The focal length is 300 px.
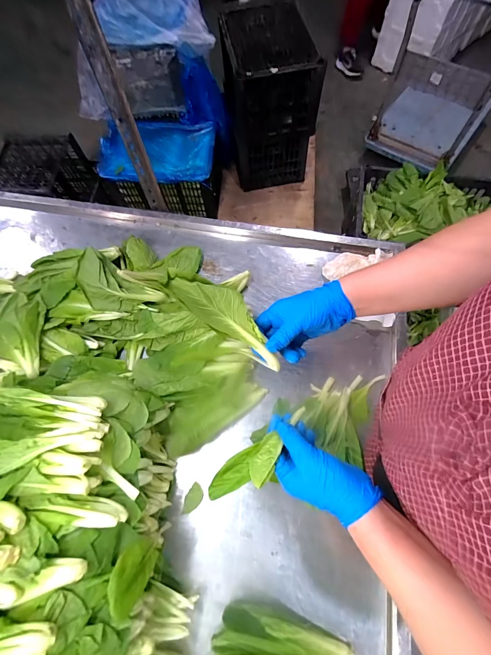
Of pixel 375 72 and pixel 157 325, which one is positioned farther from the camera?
pixel 375 72

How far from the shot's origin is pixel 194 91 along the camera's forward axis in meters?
1.12

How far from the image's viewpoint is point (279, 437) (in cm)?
38.5

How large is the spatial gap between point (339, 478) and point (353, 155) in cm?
167.4

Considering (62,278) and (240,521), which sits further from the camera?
(62,278)

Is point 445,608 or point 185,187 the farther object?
point 185,187

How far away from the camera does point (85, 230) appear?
0.66 metres

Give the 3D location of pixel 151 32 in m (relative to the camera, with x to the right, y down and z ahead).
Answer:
(-0.299, -0.943, 0.967)

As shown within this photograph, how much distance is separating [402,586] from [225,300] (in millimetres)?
345

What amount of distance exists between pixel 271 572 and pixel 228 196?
1.40 meters

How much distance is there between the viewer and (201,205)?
4.331ft

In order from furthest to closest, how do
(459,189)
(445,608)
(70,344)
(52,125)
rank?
1. (52,125)
2. (459,189)
3. (70,344)
4. (445,608)

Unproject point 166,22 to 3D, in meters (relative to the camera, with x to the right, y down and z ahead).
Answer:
(-0.254, -0.982, 0.974)

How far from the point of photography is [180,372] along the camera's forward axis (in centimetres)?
50.6

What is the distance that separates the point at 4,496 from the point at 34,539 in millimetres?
67

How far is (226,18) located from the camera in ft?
3.40

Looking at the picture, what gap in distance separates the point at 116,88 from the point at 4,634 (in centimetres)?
65.1

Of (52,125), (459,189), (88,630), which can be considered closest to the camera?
(88,630)

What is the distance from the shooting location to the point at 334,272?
0.59m

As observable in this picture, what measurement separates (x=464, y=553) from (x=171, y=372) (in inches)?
16.12

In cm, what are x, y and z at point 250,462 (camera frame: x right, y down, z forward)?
(0.6, 16.5, 36.9)

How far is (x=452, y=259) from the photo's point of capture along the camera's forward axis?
34.9cm

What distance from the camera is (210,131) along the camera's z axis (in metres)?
1.23
